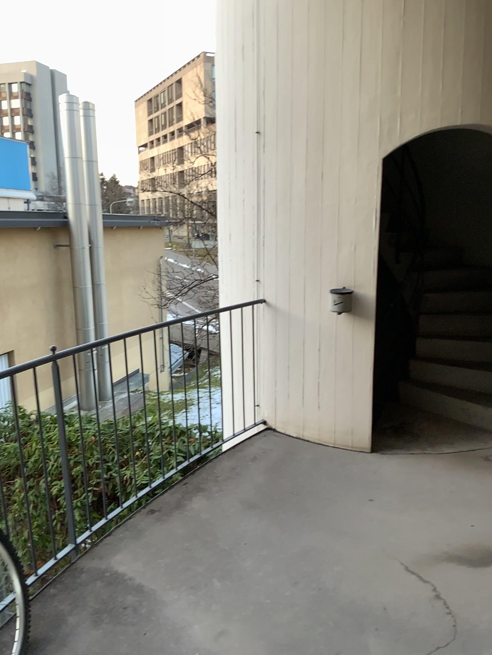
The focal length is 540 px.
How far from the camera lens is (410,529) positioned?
2.85 metres

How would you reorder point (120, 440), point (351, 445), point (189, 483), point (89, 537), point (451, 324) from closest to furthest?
point (89, 537), point (120, 440), point (189, 483), point (351, 445), point (451, 324)

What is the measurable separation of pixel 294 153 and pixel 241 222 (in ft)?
2.26

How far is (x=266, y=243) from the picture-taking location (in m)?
3.98

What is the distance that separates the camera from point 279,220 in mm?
3873

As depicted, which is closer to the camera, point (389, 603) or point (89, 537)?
point (389, 603)

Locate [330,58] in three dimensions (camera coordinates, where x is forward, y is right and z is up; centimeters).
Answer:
(348, 55, 168)

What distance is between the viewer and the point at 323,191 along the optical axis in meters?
3.64

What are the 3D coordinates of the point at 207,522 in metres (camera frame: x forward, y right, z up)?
(2.92, -0.20, -1.09)

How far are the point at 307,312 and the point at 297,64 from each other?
5.47ft

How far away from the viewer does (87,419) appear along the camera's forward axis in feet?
9.06

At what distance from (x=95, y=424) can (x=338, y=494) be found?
1.47 metres

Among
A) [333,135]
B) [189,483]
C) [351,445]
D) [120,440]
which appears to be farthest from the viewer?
[351,445]

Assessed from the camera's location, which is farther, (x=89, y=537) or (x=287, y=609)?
(x=89, y=537)

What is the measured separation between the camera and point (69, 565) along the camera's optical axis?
2535 mm

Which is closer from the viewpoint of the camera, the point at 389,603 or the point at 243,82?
the point at 389,603

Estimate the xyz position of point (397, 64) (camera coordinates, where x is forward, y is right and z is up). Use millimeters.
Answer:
(3350, 939, 1583)

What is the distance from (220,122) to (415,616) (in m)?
3.70

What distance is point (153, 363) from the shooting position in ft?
10.7

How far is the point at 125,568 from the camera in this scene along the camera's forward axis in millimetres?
2533

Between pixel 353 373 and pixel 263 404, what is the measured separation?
0.82 meters

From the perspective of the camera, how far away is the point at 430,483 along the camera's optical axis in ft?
11.0

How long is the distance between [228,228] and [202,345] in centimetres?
111
